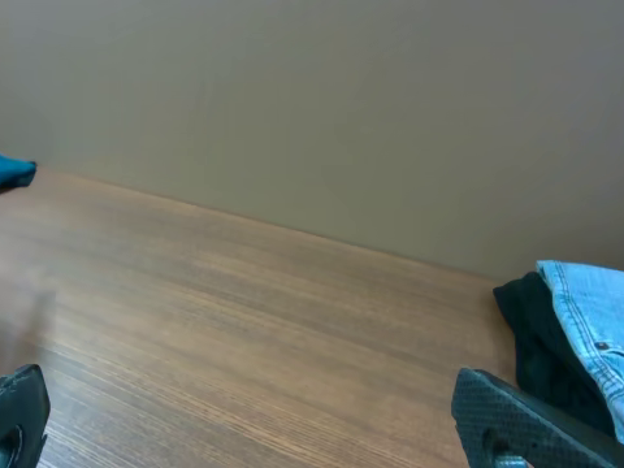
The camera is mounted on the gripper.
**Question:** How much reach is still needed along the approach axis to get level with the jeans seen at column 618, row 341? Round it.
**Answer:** Approx. 8in.

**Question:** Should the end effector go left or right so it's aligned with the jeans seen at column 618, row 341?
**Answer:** Right.

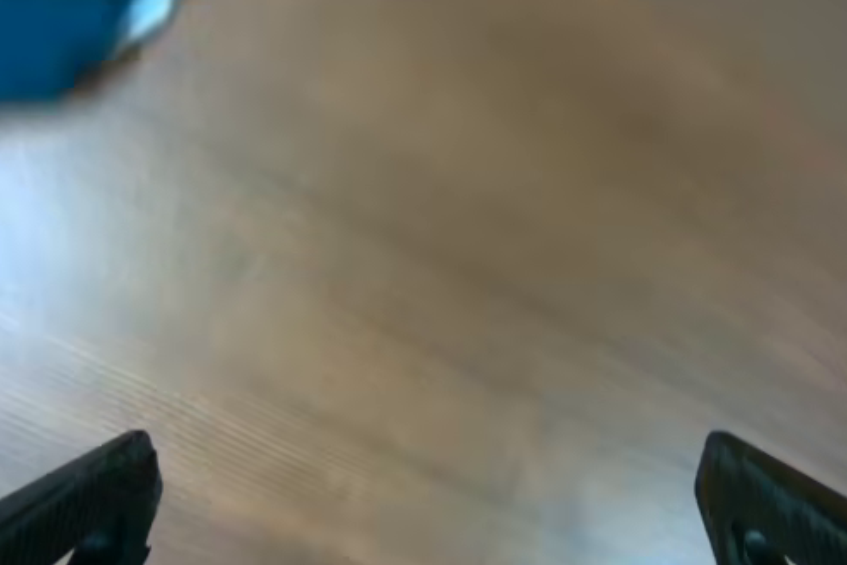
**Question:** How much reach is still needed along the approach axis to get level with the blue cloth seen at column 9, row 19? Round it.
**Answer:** Approx. 6in.

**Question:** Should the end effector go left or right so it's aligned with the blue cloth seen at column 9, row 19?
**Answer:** Left.

